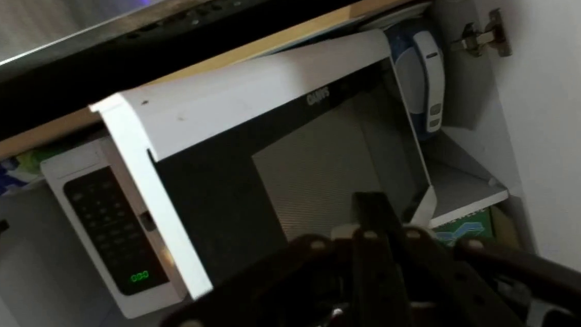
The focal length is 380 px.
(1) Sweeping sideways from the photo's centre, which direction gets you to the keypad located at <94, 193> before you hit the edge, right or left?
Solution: left
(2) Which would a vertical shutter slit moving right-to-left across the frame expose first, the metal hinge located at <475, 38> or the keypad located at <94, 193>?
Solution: the metal hinge
